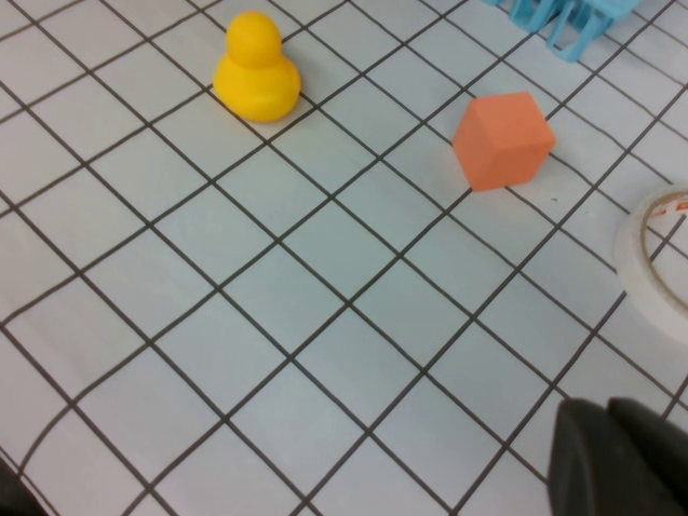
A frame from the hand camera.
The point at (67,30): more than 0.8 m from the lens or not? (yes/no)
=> no
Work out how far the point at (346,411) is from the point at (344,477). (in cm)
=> Somewhere around 2.9 cm.
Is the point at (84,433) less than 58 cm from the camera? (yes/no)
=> yes
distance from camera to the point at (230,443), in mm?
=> It's 281 mm away.
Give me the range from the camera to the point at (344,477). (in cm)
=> The point at (344,477) sits about 28.2 cm away.
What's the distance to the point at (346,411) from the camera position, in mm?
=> 297 mm, roughly.
